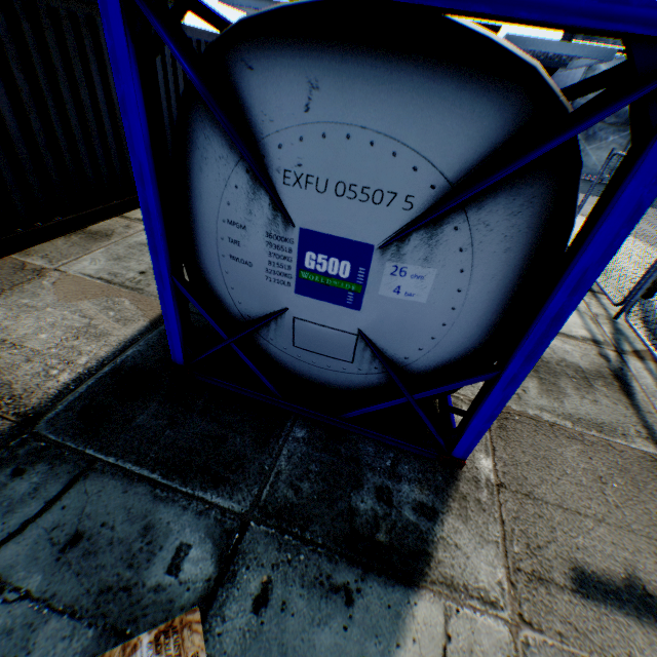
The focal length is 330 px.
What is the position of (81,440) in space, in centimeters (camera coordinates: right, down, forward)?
(-202, 92, 269)

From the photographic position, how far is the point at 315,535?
7.81 ft

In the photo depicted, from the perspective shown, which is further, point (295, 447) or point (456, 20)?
point (295, 447)

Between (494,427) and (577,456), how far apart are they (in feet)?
2.64

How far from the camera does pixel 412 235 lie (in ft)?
6.46

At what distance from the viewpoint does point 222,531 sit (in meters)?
2.32

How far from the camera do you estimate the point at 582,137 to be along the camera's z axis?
19.2 meters

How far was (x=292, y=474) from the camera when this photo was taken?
2.71 m

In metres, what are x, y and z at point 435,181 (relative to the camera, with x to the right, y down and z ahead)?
(0.60, -0.82, 1.82)

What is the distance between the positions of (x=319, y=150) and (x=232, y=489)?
2468mm

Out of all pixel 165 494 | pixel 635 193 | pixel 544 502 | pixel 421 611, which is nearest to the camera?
pixel 635 193

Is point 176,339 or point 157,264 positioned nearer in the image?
point 157,264

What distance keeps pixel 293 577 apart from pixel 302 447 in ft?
3.15

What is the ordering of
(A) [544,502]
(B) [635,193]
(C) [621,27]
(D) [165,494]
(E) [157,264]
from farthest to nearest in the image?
(A) [544,502] > (E) [157,264] > (D) [165,494] > (B) [635,193] > (C) [621,27]

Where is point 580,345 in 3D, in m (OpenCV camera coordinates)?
(3.73, 0.25, 4.86)

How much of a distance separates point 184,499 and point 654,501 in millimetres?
4078

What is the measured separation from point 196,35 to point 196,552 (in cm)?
905

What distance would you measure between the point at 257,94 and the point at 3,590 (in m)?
3.25

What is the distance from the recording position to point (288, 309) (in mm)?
2514

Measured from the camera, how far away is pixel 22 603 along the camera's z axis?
74.5 inches

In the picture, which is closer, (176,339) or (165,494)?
(165,494)

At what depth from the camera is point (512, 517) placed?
8.80 ft

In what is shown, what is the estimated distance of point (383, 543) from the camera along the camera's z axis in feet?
7.87
